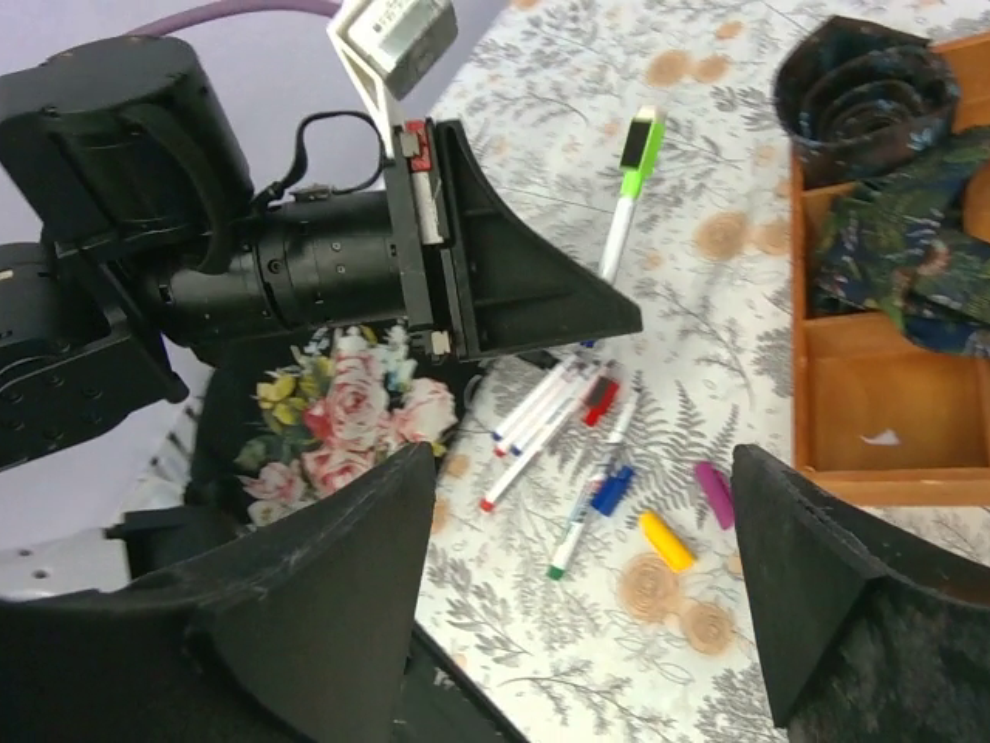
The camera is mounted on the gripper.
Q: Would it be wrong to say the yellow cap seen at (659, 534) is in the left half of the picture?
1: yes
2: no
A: 1
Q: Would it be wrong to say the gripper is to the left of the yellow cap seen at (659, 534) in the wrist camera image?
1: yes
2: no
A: 2
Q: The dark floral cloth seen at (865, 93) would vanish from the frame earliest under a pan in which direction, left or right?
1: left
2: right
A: 1
